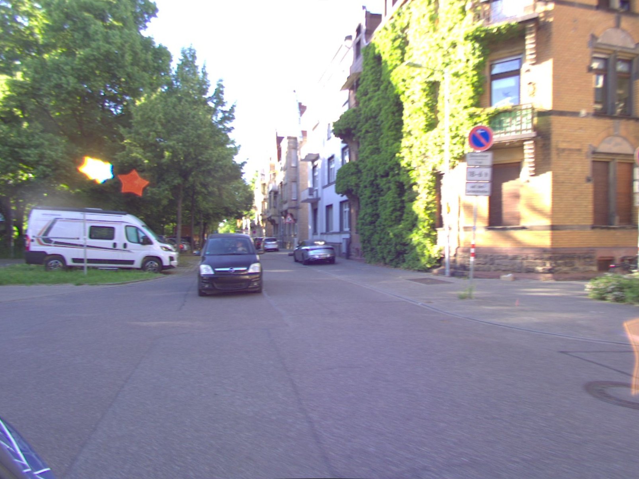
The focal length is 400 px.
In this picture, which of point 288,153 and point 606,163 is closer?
point 606,163

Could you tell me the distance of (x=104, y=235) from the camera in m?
16.0

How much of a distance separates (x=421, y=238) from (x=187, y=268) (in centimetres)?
1026

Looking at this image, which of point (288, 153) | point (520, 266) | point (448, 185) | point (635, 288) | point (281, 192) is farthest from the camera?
point (281, 192)

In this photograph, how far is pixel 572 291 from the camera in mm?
9472

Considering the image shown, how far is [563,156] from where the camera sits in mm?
12319

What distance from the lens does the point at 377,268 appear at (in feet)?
53.0

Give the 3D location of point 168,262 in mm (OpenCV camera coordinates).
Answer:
(-6341, 953, 16842)

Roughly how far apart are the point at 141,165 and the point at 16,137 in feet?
18.4

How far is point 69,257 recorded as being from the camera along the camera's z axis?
15.3 metres

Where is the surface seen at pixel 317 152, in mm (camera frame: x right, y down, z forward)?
(-181, -7041, 33295)

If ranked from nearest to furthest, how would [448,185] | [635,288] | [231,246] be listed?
[635,288] → [231,246] → [448,185]

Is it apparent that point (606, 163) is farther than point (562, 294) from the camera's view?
Yes

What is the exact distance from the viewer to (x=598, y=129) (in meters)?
12.6

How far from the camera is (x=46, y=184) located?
2040cm

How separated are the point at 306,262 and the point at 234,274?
11.7m

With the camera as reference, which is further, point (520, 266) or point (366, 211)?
point (366, 211)

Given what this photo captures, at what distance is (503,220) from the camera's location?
42.7 ft

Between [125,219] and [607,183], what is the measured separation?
17.6m

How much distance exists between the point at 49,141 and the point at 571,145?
22.7 m

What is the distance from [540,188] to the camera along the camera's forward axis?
12.4m

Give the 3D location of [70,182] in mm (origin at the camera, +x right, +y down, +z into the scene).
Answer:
(-13033, -2892, 21058)

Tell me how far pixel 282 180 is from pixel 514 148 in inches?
1397
